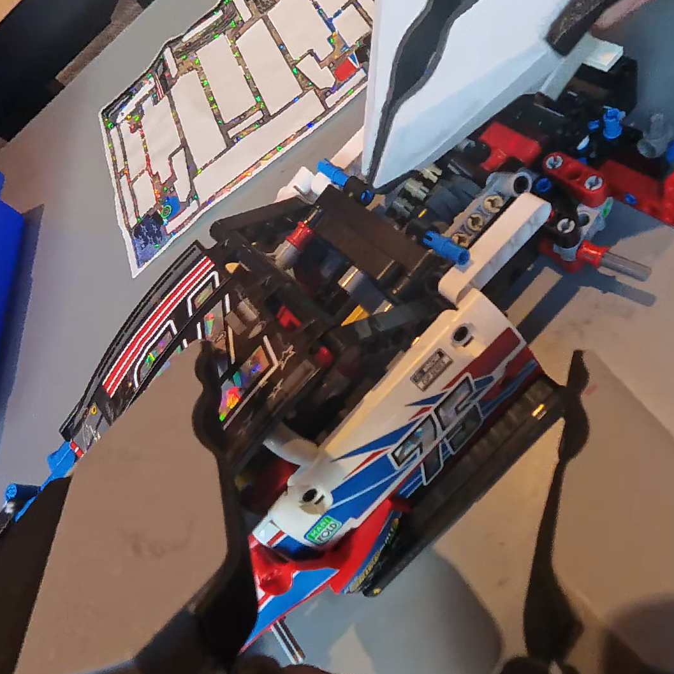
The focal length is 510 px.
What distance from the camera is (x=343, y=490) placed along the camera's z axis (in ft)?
0.485

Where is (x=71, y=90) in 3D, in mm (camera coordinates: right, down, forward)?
(-193, -181, 441)

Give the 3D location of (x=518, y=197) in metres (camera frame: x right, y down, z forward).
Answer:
(0.057, -0.041, 0.155)

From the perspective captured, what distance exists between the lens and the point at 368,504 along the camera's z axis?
0.498 feet

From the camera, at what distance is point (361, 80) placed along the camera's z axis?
0.274 metres

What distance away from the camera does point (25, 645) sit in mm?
64

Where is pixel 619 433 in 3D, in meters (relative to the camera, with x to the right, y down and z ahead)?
(0.054, 0.019, 0.089)

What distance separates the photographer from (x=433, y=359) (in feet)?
0.467

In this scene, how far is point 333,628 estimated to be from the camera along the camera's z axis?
0.571ft

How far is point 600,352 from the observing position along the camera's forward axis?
0.163m

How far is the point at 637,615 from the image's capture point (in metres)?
0.058

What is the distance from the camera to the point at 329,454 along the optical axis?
0.476 ft
